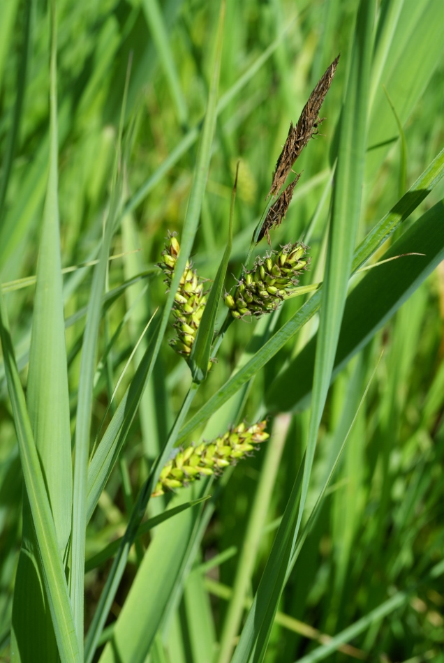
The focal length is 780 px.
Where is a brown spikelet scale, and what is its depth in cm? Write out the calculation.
Pixel: (303, 129)
Edges: (268, 196), (338, 55)
Apparent size = sqrt((338 - 268)^2 + (196 - 55)^2) = 157 px
Real size: about 2.8 cm
Distance from the camera = focal length * real size / apparent size = 780 * 2.8 / 157 = 13.9 cm
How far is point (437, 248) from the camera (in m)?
0.173
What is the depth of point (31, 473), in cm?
14.4
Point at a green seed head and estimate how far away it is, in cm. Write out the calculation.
Pixel: (209, 457)
Edges: (152, 493), (265, 425)
Apparent size = sqrt((265 - 152)^2 + (493 - 425)^2) = 132 px
Real size: about 3.0 cm
Distance from the camera = focal length * real size / apparent size = 780 * 3.0 / 132 = 17.7 cm
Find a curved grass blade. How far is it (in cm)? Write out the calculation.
Pixel: (330, 322)
Edges: (262, 659), (374, 5)
Apparent size = sqrt((374 - 262)^2 + (659 - 5)^2) = 664 px
Real size: about 12.2 cm
Distance from the camera = focal length * real size / apparent size = 780 * 12.2 / 664 = 14.3 cm
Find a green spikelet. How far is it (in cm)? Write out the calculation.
Pixel: (183, 299)
Edges: (172, 234), (189, 354)
Apparent size = sqrt((189 - 172)^2 + (354 - 234)^2) = 121 px
Real size: about 2.5 cm
Distance from the camera = focal length * real size / apparent size = 780 * 2.5 / 121 = 16.1 cm
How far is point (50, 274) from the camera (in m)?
0.147
